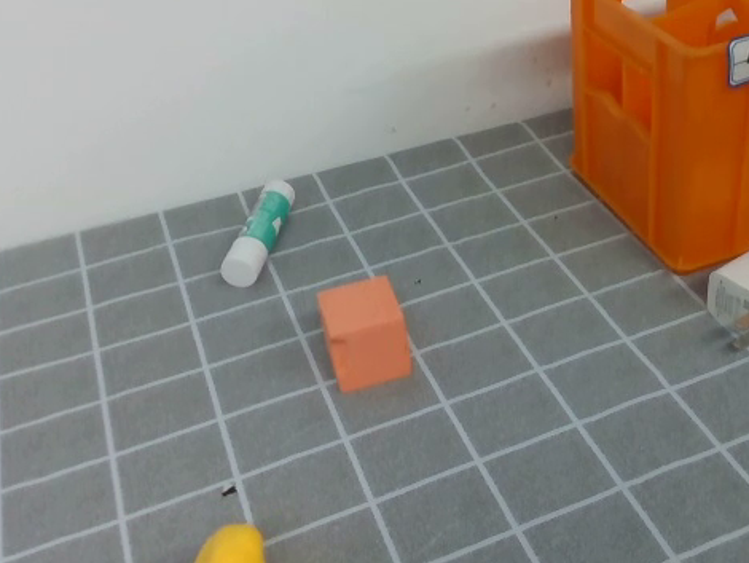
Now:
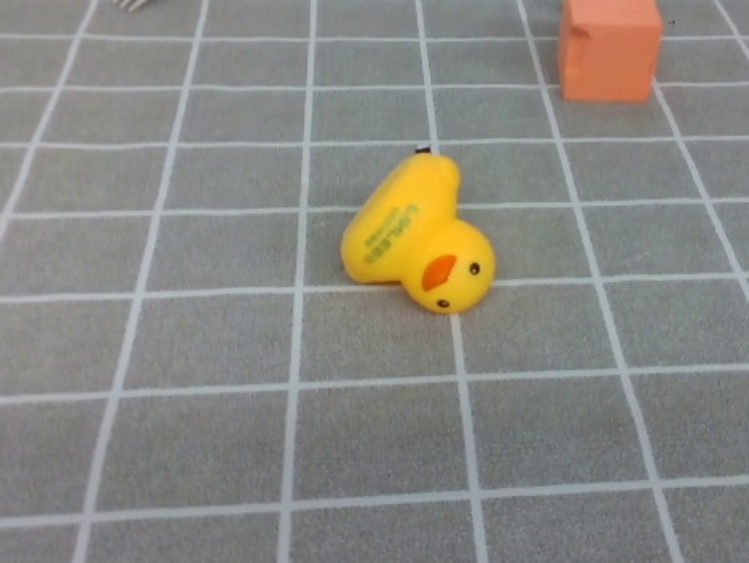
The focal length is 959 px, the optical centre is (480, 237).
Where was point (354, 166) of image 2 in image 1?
[170, 529]
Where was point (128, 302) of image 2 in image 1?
out of view
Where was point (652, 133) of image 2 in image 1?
[422, 405]
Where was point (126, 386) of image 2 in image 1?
out of view
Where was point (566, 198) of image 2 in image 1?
[362, 499]
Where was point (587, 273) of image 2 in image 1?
out of view
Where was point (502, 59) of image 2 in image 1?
[281, 367]
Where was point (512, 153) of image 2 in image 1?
[307, 467]
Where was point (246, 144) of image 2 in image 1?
[66, 538]
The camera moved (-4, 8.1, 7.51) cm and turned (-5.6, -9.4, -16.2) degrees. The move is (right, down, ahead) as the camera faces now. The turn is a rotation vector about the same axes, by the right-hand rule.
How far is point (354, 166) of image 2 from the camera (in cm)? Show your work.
Match in image 1: (170, 529)
Lens distortion: small
Corrected for the turn = (170, 529) rotated by (5.6, 9.4, 16.2) degrees = (288, 350)
Parallax in y = 350 - 166 = 184 px
Pixels from centre = 350 - 237 = 113 px
Depth = (focal length · move down - pixels from centre · move ahead) / parallax = (959 · 8.1 - 113 · 7.51) / 184 = (7767.9 - 848.63) / 184 = 6919.27 / 184 = 37.6 cm
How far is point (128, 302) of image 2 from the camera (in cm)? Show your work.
Match in image 1: out of view, so can't triangulate
Estimated depth ≈ 32.0 cm
